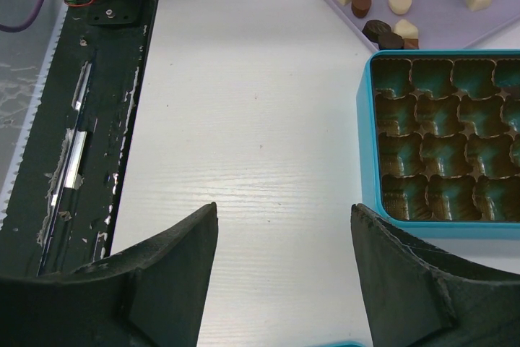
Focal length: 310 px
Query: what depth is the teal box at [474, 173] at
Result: around 28.4 centimeters
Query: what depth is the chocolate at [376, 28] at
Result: around 38.4 centimeters
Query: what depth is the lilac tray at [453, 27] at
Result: around 39.8 centimeters
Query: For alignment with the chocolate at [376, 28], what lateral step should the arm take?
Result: right 11.3 centimeters
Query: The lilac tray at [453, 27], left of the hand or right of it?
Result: right
